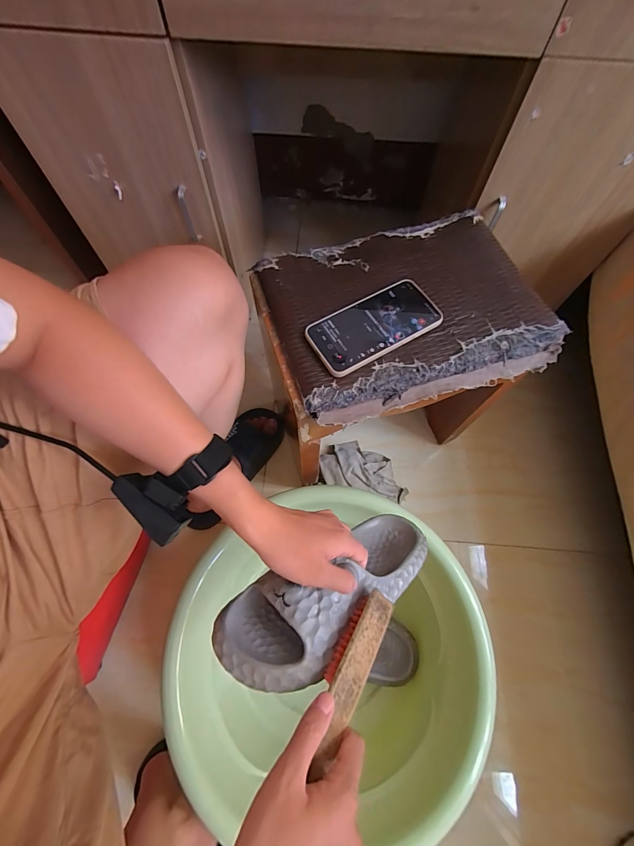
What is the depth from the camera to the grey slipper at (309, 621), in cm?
39.3
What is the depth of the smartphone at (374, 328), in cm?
42.6
